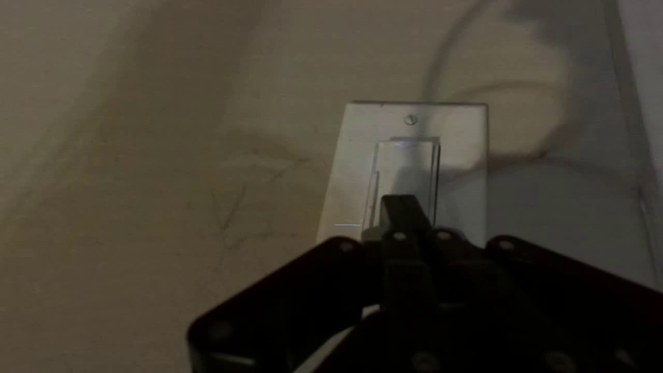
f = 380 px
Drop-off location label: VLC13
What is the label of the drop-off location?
The drop-off location label is VLC13.
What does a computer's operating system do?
It manages the computer's hardware and lets other programs run on it.
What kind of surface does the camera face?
It faces a plain, dimly lit wall with some marks and shadows on it.
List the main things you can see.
A wall, a light switch with its cover plate, and a dark gripper
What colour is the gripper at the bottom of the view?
The gripper is black.
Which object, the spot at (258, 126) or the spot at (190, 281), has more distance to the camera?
spot at (258, 126)
